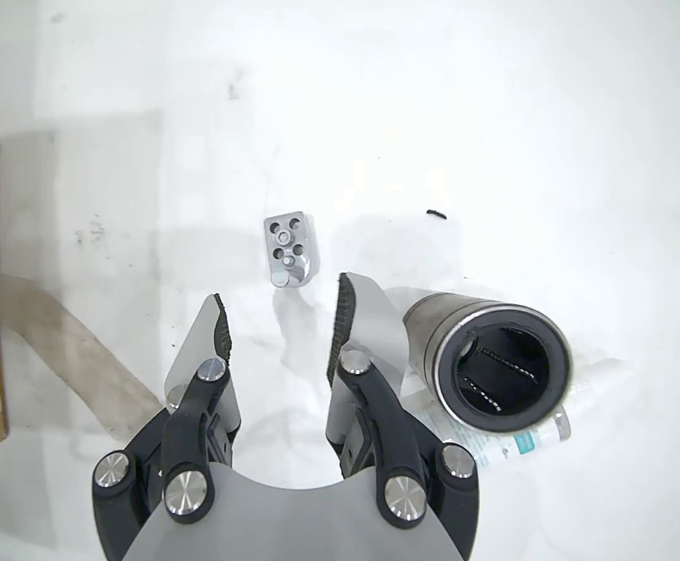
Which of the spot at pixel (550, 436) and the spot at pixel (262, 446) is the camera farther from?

the spot at pixel (262, 446)

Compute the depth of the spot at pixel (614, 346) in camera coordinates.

18.2 centimetres

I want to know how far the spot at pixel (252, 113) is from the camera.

18.4 centimetres

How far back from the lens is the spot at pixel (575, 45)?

17.7 centimetres

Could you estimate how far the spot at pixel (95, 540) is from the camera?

19.7 centimetres

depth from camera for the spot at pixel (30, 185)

19.0 centimetres

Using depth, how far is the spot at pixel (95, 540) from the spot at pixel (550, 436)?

32.0 centimetres

